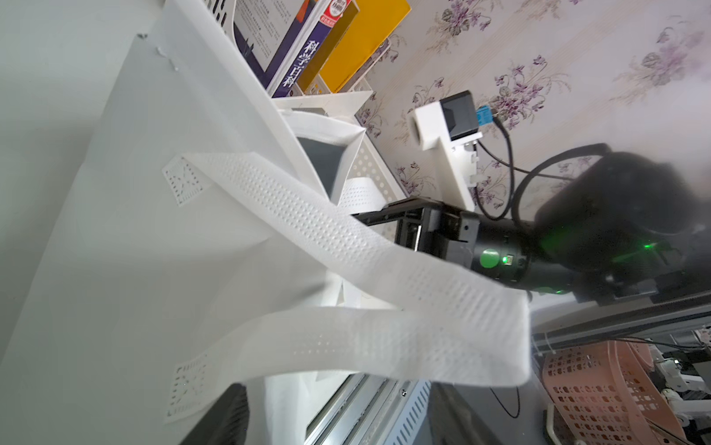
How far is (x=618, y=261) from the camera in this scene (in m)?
0.191

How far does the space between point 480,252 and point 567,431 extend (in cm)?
77.6

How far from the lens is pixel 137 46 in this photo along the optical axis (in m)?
0.132

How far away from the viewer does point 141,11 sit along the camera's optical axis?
472 millimetres

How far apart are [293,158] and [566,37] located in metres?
0.736

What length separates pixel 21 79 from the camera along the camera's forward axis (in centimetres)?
31.6

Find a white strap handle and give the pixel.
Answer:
(380, 263)

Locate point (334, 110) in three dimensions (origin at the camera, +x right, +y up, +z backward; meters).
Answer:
(-0.046, 0.218, -0.625)

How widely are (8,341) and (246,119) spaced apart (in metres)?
0.286

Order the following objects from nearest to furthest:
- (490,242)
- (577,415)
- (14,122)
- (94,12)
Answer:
(490,242) → (14,122) → (94,12) → (577,415)

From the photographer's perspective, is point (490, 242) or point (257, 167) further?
point (490, 242)

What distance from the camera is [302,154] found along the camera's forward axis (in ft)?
0.434

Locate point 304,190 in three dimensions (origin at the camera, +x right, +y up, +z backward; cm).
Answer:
(-2.3, 1.3, -13.3)

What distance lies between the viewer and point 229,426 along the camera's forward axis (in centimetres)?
7.7

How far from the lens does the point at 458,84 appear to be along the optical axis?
73.8cm

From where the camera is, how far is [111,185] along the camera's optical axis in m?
0.184

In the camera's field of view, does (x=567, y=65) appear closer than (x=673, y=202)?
No

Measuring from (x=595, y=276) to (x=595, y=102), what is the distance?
59.2cm
